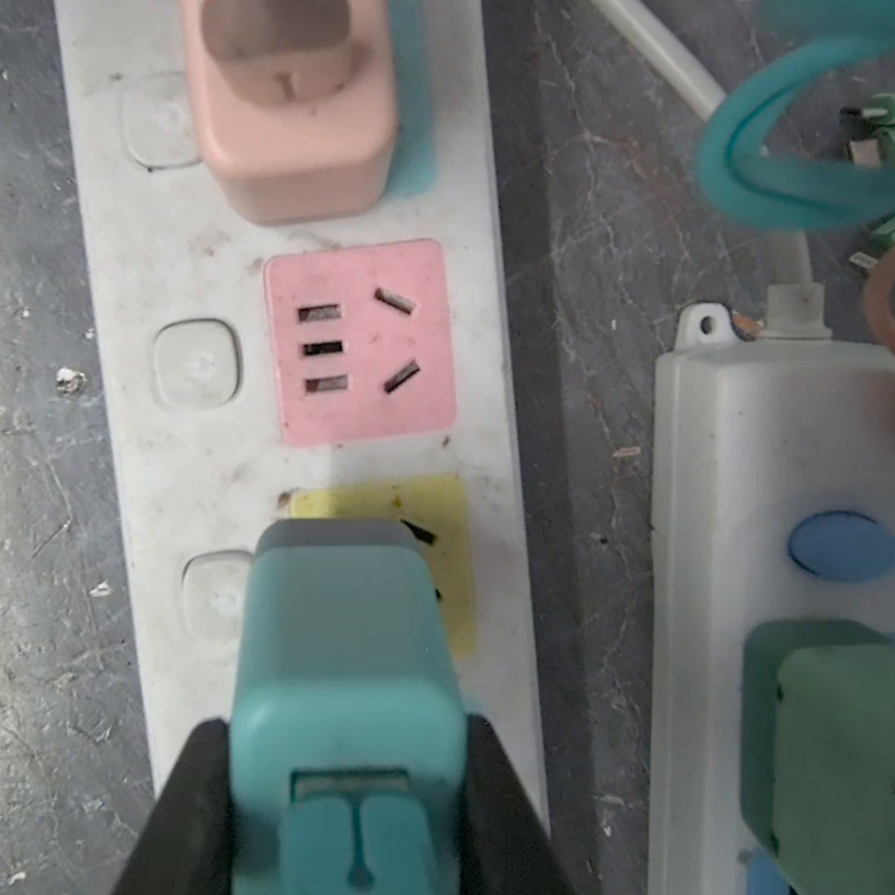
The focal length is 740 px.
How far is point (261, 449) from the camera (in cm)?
14.1
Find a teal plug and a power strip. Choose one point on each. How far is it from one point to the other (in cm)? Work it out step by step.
Teal plug: at (345, 695), depth ≈ 8.0 cm
Power strip: at (243, 439), depth ≈ 14.1 cm
Difference across the image ≈ 2.8 cm
Depth difference = 14.1 - 8.0 = 6.1 cm
Straight-line distance = √(difference across the image² + depth difference²) = √(2.8² + 6.1²) = 6.7 cm
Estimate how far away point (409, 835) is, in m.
0.07
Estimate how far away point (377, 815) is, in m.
0.07
